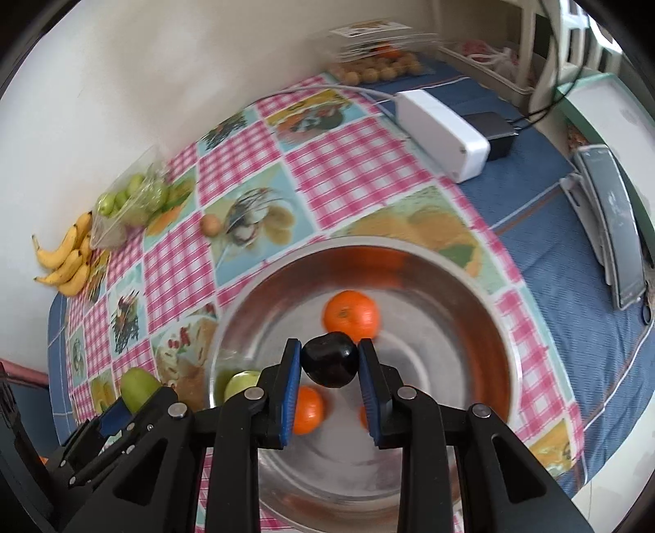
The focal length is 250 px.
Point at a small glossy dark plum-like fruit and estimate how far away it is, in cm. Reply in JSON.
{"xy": [330, 361], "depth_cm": 10.6}
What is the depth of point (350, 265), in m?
0.19
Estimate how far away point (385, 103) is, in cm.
26.2
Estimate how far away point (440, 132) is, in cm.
18.4
